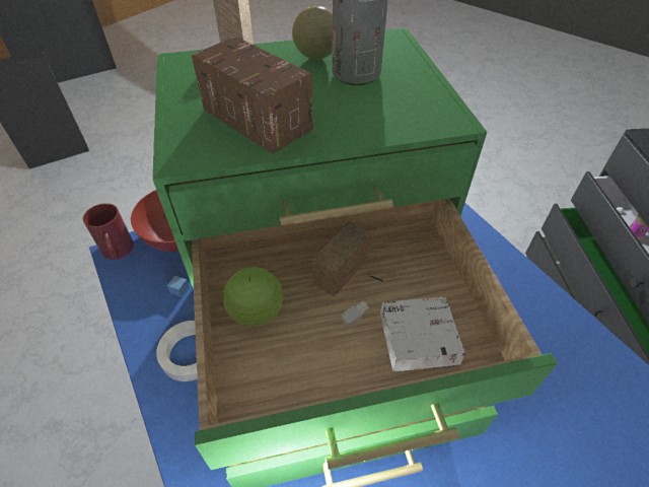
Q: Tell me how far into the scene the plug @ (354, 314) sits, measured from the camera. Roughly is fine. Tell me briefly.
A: Depth: 56 centimeters.
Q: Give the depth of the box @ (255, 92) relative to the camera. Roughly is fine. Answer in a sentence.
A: I'd estimate 46 centimeters.
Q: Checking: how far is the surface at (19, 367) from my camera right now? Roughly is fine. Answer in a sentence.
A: The depth is 169 centimeters.
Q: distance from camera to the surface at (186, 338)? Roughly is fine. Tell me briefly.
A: 87 centimeters, roughly.
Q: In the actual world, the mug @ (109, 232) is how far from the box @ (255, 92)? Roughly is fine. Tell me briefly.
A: Close to 62 centimeters.
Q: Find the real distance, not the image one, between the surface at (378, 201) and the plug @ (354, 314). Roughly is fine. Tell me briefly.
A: ~14 centimeters
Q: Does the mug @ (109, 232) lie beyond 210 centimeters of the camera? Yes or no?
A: No
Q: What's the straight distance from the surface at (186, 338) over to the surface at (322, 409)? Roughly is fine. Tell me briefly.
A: Best guess: 52 centimeters.
